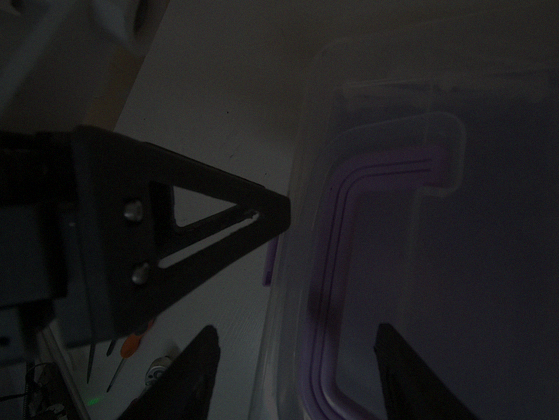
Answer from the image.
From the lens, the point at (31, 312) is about 3.0 inches away.
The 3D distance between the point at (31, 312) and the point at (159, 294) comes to 1.3 inches.
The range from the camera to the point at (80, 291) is 3.1 inches.
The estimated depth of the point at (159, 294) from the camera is 3.6 inches.
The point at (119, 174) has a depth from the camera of 3.1 inches.
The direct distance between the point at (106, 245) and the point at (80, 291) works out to 0.6 inches.
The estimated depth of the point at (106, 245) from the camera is 3.1 inches.
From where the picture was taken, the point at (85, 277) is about 3.1 inches away.
